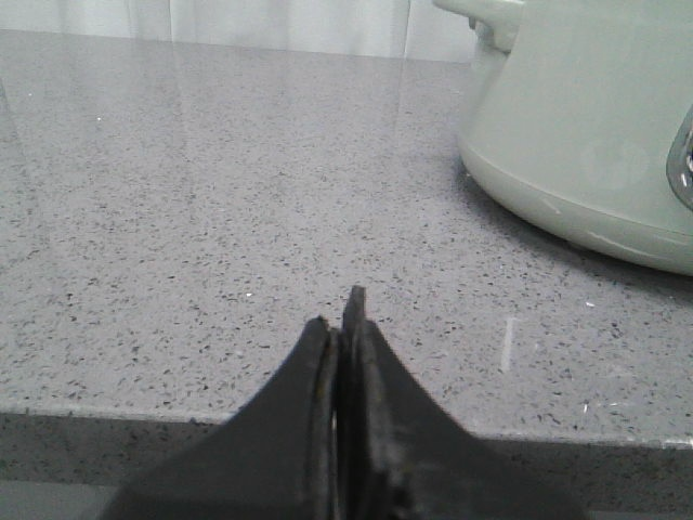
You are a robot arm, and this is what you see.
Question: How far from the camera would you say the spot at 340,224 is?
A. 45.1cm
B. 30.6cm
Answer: B. 30.6cm

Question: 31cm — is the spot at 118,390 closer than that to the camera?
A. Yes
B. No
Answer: A. Yes

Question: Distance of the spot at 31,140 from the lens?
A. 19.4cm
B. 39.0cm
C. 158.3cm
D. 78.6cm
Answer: B. 39.0cm

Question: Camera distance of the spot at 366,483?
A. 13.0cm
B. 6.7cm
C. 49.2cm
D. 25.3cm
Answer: B. 6.7cm

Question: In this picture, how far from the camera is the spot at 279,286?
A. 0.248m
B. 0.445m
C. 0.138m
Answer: A. 0.248m

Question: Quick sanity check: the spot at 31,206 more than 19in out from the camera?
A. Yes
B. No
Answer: B. No

